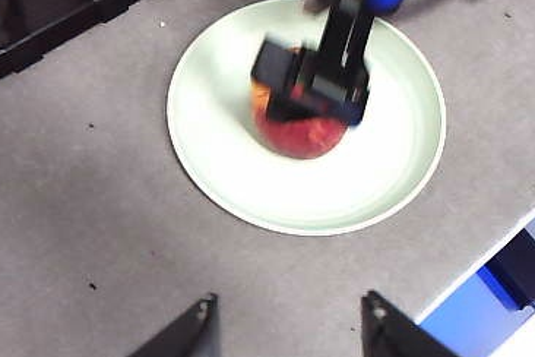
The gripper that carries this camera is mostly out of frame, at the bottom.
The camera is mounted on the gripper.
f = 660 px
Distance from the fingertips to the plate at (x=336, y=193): 0.35m.
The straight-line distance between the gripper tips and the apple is 0.31m.
